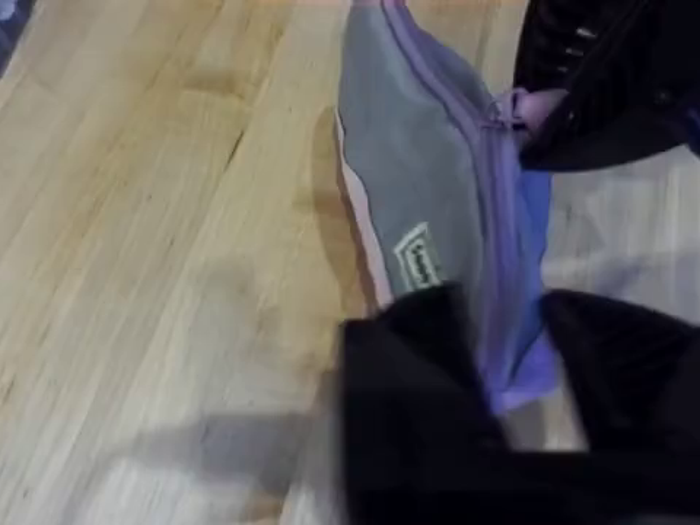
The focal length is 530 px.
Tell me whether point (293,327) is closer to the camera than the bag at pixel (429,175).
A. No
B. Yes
A.

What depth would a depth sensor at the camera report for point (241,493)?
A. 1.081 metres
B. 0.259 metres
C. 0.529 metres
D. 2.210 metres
B.

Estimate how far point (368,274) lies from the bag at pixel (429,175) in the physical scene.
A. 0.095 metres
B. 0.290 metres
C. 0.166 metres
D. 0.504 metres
A.

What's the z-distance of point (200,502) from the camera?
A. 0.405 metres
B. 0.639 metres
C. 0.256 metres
C.

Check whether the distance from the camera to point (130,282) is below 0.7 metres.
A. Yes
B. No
A.

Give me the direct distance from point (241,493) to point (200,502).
0.019 metres

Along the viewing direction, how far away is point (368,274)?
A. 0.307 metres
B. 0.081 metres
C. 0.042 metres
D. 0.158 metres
A.

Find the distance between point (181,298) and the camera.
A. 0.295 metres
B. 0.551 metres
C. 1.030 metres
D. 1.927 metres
A.

